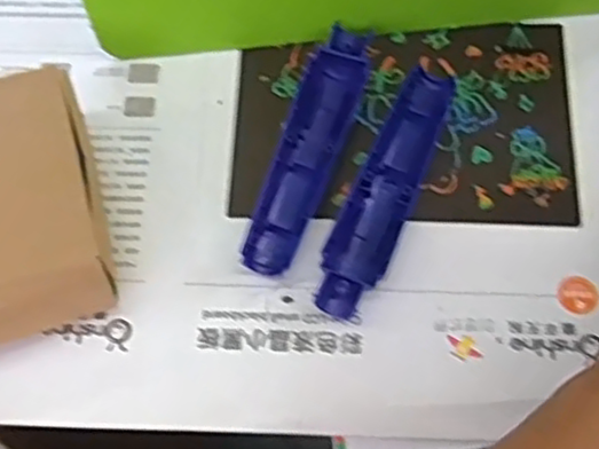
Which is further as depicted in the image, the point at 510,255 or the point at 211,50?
the point at 211,50

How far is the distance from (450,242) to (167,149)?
0.185m

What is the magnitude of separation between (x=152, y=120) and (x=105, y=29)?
0.063 metres

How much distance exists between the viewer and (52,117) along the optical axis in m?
0.441

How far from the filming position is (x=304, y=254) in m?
0.464

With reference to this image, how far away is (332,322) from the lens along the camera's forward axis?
17.66 inches

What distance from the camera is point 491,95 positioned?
500 mm

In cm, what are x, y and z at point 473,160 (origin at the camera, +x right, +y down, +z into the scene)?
(10.7, -3.9, 48.3)

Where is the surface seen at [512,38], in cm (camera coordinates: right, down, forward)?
(13.9, -12.2, 51.2)

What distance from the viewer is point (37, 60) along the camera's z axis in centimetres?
52.0

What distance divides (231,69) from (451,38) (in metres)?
0.146

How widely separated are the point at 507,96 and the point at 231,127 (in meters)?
0.177

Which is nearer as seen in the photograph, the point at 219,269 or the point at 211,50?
the point at 219,269

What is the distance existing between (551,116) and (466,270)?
0.384ft

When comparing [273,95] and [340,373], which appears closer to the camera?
[340,373]

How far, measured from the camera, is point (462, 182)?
48.0cm

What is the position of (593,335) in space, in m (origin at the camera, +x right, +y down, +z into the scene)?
(0.165, 0.062, 0.440)

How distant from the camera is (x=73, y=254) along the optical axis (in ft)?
1.389

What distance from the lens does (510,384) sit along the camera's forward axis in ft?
1.416

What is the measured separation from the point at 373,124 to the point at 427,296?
0.116 m

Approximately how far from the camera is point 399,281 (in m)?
0.456
